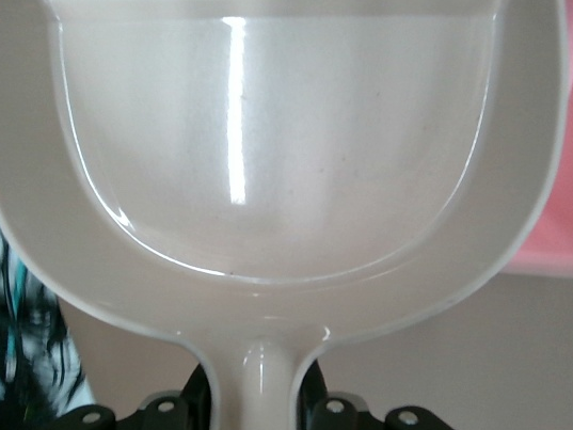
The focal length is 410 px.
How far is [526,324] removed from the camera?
0.459 meters

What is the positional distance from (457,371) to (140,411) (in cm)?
47.5

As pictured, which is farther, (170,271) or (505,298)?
(505,298)

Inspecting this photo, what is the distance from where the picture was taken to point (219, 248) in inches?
7.95

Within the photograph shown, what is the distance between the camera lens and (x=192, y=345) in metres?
0.140

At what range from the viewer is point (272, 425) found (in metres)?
0.122

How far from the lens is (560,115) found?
0.534ft

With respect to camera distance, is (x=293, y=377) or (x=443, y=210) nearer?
(x=293, y=377)

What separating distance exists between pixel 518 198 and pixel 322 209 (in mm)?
84

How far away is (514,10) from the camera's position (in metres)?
0.184

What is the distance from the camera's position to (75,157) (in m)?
0.198

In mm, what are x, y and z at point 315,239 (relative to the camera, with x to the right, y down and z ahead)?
(14, 12, 201)

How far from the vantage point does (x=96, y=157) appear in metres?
0.202

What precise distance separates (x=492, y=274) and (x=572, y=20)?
11.74 inches

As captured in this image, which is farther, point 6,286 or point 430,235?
point 6,286

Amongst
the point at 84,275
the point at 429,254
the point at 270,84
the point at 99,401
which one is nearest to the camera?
the point at 84,275

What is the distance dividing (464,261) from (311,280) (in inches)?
2.64

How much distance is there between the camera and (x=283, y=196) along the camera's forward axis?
205mm

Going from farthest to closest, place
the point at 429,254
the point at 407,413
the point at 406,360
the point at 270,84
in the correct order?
the point at 406,360 > the point at 270,84 > the point at 429,254 > the point at 407,413

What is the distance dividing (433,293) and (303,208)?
0.251 feet

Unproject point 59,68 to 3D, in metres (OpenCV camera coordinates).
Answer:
(-0.108, -0.070, 0.199)

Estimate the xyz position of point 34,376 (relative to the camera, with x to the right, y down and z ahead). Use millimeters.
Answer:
(-354, 226, 565)

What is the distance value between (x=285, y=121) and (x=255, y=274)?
0.076 meters
